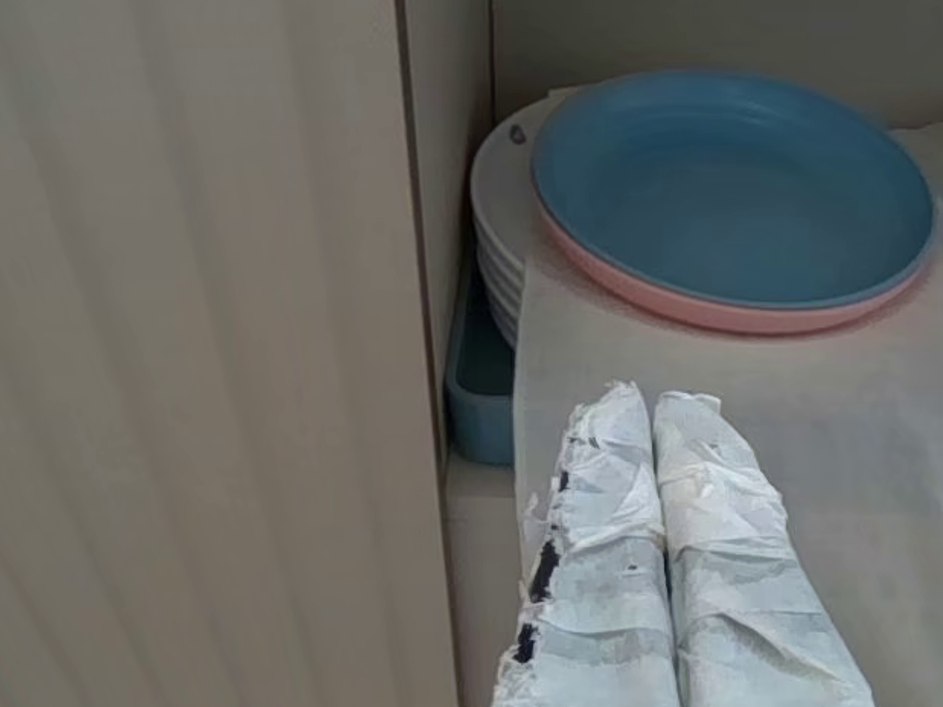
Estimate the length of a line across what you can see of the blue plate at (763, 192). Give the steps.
Actual span ≈ 19.1 cm
Endpoints: (533, 172), (932, 208)
Span in pixels = √((932 − 533)² + (208 − 172)²) = 401 px
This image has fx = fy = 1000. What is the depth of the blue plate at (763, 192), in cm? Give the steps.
Distance = focal length × actual span ÷ span in pixels = 1000 × 19.1 ÷ 401 = 47.6 cm
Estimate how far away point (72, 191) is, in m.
0.313
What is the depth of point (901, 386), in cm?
42.2
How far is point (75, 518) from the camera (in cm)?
41.6
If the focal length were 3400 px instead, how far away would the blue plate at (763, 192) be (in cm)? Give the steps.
Distance = focal length × actual span ÷ span in pixels = 3400 × 19.1 ÷ 401 = 161.9 cm
